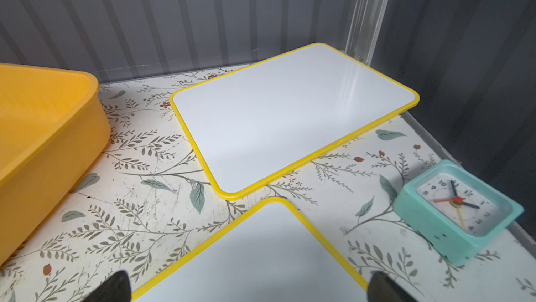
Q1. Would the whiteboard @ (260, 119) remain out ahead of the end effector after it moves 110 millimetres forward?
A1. Yep

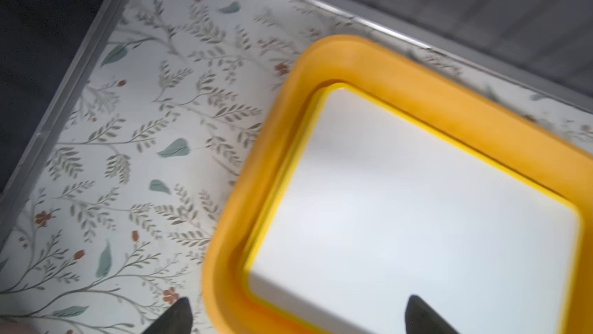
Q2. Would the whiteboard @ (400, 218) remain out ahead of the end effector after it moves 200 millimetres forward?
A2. Nope

